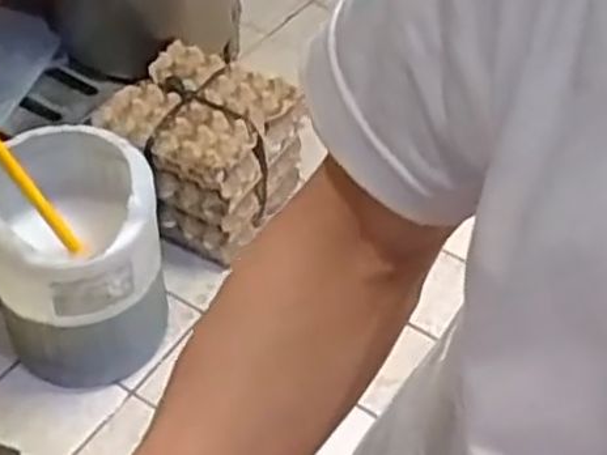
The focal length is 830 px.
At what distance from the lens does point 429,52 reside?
275 millimetres

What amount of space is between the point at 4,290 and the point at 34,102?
52.2cm

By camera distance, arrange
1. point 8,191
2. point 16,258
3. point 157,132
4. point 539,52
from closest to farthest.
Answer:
point 539,52, point 16,258, point 8,191, point 157,132

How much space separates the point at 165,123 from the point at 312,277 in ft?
3.676

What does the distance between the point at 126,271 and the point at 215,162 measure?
271 mm

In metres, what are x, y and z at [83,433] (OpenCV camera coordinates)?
(-0.351, 0.328, 1.323)

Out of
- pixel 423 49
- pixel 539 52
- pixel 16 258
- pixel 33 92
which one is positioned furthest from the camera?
pixel 33 92

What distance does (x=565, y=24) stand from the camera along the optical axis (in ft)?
0.747

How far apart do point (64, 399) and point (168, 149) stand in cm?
44.9

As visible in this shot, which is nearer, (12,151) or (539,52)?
(539,52)

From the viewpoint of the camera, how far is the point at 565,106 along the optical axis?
0.231 meters

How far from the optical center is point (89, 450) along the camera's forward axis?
1.313 meters

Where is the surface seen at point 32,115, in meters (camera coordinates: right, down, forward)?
(-0.510, -0.210, 1.562)

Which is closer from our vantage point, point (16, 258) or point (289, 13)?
point (16, 258)

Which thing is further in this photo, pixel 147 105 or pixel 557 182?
pixel 147 105

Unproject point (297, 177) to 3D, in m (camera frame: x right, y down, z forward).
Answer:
(-0.012, -0.100, 1.648)

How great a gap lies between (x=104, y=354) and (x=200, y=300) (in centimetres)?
21.5

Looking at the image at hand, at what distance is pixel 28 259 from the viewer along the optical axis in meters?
1.136

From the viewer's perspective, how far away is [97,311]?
1237 millimetres

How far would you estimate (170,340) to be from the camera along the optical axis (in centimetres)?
143.2

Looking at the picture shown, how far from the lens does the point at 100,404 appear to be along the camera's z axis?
53.20 inches

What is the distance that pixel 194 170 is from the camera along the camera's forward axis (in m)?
1.413

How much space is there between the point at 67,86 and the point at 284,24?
634 millimetres
